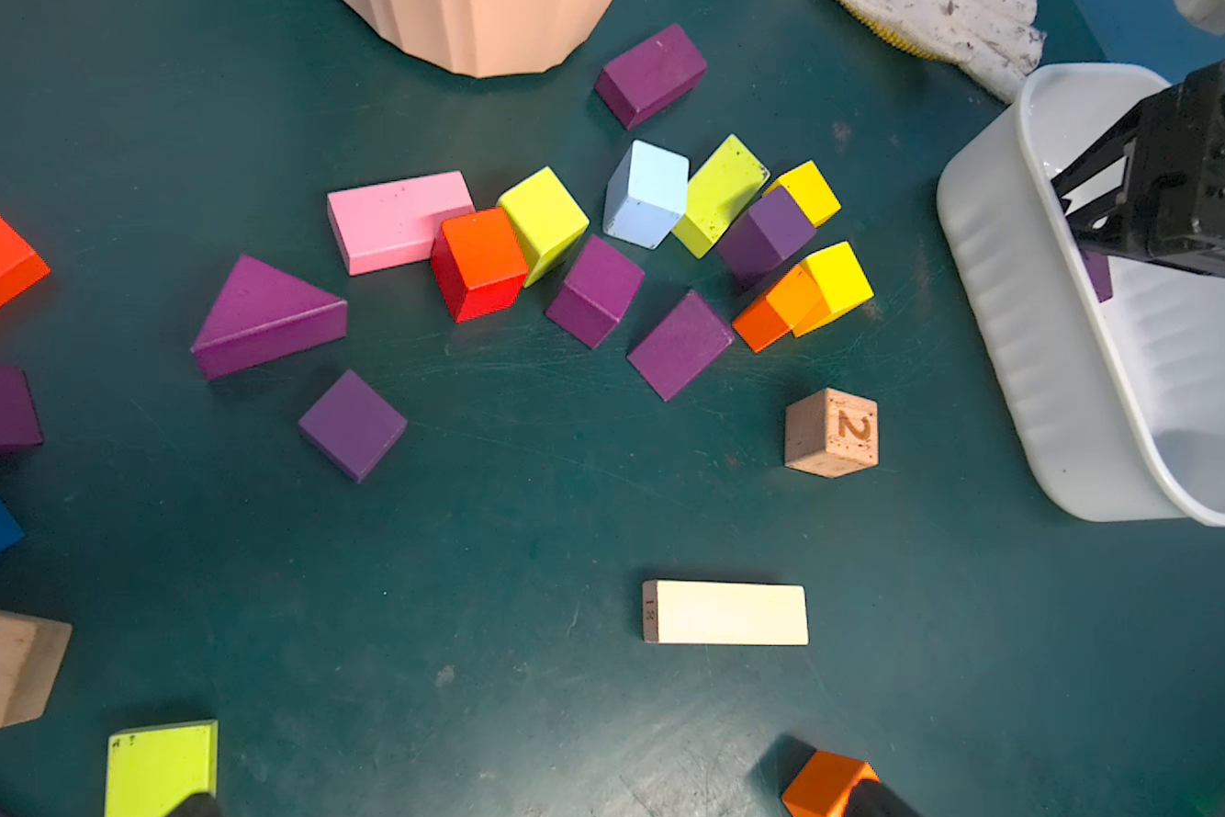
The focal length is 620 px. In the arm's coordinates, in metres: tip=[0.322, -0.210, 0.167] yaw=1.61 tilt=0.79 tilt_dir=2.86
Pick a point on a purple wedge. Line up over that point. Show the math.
Purple wedge: at (679, 345)
Spot straight below the gripper: (410, 704)
Gap right in the image: about 0.115 m
Gap up in the image: about 0.144 m
Image right, in the arm's axes = (cos(yaw), sin(yaw)) = (cos(1.61), sin(1.61)) = (-0.039, 0.999)
Image up, in the arm's axes = (-sin(yaw), cos(yaw)) = (-0.999, -0.039)
Move = gap right * image right + gap up * image up = 0.115 * (-0.039, 0.999) + 0.144 * (-0.999, -0.039) = (-0.148, 0.109) m
New position = tip + move = (0.322, -0.210) + (-0.148, 0.109) = (0.174, -0.101) m
Length of the move = sqrt((-0.148)^2 + 0.109^2) = 0.184 m
Already lined up (within 0.02 m)? 0.184 >= 0.02, so no
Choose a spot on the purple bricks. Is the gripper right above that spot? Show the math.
Purple bricks: at (271, 314)
Spot straight below the gripper: (410, 704)
Gap right in the image: about -0.060 m
Gap up in the image: about 0.128 m
Image right, in the arm's axes = (cos(yaw), sin(yaw)) = (cos(1.61), sin(1.61)) = (-0.039, 0.999)
Image up, in the arm's axes = (-sin(yaw), cos(yaw)) = (-0.999, -0.039)
Move = gap right * image right + gap up * image up = -0.060 * (-0.039, 0.999) + 0.128 * (-0.999, -0.039) = (-0.126, -0.065) m
New position = tip + move = (0.322, -0.210) + (-0.126, -0.065) = (0.196, -0.275) m
Length of the move = sqrt((-0.126)^2 + (-0.065)^2) = 0.142 m
Lined up (within 0.02 m)? 0.142 >= 0.02, so no
